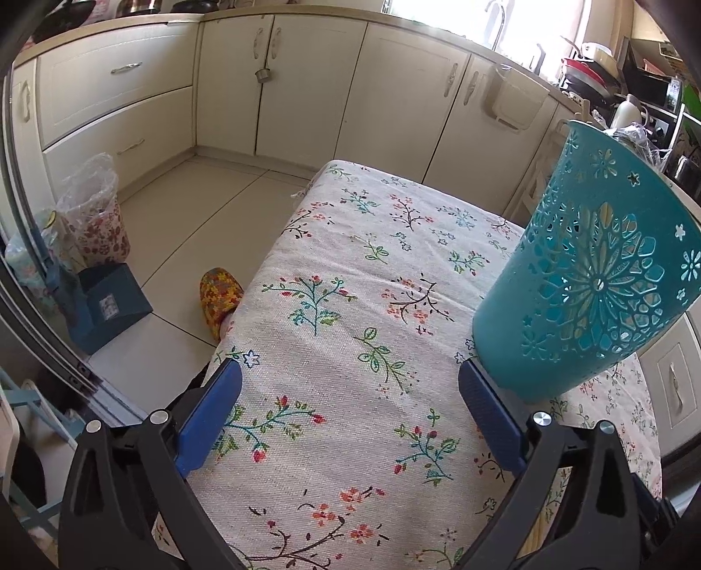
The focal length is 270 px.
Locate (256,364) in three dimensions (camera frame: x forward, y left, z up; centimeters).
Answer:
(12.8, 4.7, -4.0)

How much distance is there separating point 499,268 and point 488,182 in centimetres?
85.2

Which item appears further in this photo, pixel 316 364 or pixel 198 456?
pixel 316 364

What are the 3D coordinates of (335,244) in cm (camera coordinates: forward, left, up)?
(20.4, 1.0, 3.1)

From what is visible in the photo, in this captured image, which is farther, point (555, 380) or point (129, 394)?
point (129, 394)

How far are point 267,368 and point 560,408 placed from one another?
8.55 inches

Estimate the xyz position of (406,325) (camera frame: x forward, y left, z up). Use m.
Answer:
(0.170, -0.037, -0.026)

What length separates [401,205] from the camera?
27.2cm

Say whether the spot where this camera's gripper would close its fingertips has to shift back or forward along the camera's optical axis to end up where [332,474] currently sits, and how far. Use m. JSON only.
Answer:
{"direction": "back", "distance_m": 0.030}

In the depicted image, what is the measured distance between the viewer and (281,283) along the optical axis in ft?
0.55

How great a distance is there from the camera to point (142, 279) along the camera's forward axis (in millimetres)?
612

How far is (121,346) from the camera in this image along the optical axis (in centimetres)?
47.5

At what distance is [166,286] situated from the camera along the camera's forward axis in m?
0.62

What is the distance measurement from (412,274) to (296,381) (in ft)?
0.40

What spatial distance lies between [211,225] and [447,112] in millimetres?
913

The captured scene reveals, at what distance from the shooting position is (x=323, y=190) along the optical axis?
0.25m

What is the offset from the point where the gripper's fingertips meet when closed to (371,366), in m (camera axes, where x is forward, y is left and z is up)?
(0.015, -0.013, -0.010)

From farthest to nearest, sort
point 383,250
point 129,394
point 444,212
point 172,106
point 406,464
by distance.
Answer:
point 172,106, point 129,394, point 444,212, point 383,250, point 406,464

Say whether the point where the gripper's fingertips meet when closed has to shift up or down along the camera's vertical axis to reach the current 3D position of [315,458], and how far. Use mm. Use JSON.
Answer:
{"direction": "down", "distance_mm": 44}

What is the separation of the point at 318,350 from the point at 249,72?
1169 mm

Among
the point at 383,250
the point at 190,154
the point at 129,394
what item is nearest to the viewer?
the point at 383,250

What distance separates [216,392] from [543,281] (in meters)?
0.16

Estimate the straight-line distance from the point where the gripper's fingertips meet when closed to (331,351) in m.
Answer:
0.02

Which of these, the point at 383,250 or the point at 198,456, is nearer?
the point at 198,456

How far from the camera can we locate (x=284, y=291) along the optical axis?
6.43 inches

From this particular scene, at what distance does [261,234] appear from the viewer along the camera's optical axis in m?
0.84

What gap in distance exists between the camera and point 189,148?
104.8 cm
